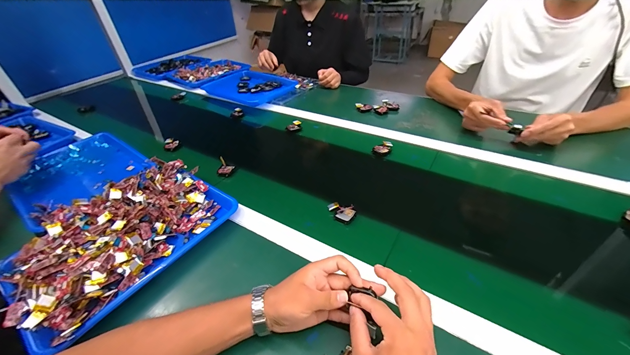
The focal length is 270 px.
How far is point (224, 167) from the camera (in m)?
0.643
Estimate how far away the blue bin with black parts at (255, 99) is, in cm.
108.0
